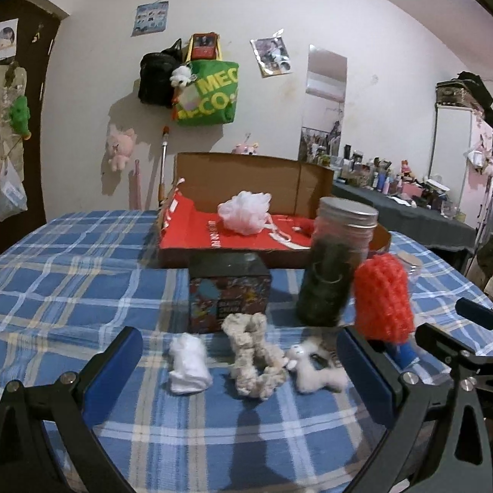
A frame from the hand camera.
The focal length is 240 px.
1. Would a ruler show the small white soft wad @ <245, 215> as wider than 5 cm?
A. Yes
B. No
A
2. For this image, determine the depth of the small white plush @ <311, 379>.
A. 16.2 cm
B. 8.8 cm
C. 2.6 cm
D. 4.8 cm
A
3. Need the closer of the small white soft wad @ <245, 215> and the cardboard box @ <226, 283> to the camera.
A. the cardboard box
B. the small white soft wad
A
